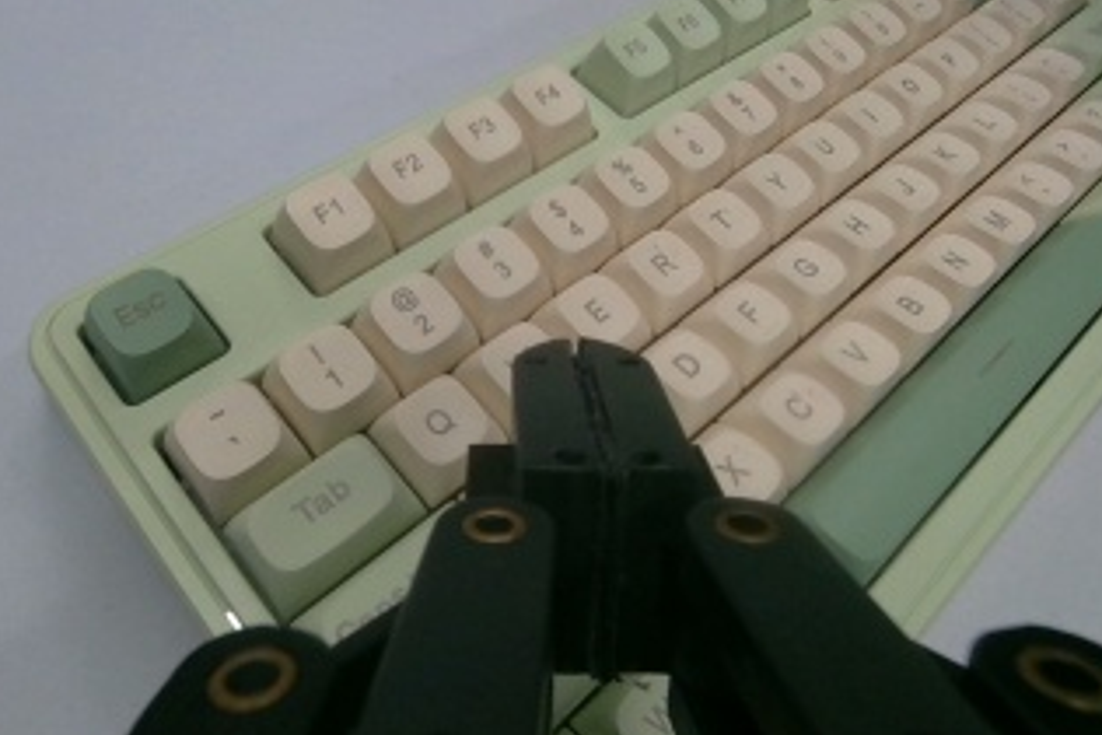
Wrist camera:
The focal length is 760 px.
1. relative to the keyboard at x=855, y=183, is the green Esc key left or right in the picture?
left
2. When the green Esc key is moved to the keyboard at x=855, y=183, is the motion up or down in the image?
up
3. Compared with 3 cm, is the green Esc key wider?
no
